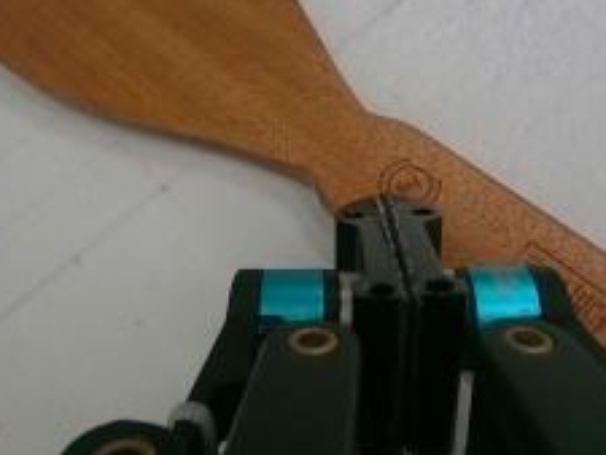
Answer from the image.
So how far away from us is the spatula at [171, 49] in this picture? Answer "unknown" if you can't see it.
~14.5 cm
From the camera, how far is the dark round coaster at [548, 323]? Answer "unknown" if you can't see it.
unknown
